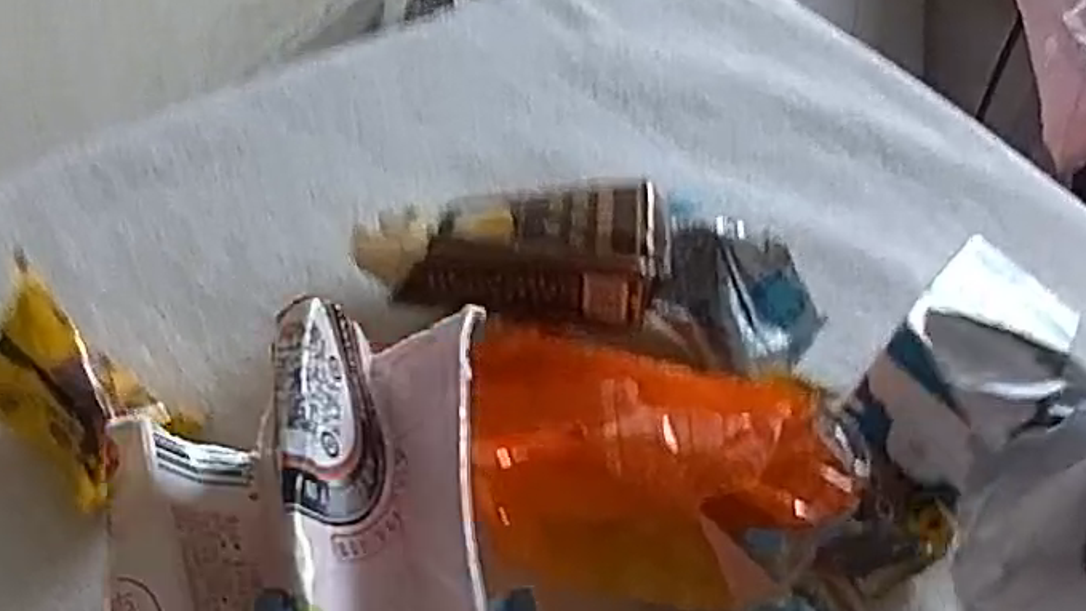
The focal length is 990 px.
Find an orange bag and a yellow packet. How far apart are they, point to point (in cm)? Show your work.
Orange bag: pixel (616, 471), depth ~ 21.9 cm
Yellow packet: pixel (39, 376), depth ~ 23.1 cm
Difference across the image ~ 13.9 cm
Depth difference = 23.1 - 21.9 = 1.2 cm
Straight-line distance = sqrt(difference across the image**2 + depth difference**2) = sqrt(13.9**2 + 1.2**2) = 14.0 cm
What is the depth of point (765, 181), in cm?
36.8
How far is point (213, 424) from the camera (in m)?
0.27
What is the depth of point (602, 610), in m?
0.24
